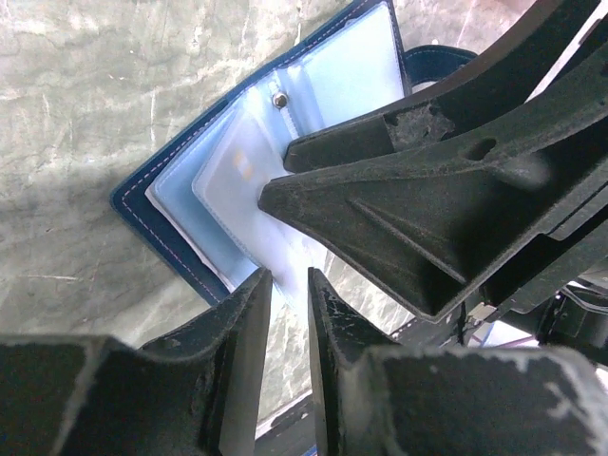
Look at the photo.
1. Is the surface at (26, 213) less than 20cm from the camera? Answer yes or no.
Yes
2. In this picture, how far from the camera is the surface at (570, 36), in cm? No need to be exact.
Roughly 12cm
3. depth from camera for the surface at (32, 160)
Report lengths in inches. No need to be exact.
Roughly 4in
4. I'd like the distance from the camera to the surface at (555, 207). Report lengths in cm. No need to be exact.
Roughly 10cm
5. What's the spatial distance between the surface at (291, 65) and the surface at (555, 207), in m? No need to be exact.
Roughly 0.12m
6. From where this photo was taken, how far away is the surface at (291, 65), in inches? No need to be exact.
Roughly 6in
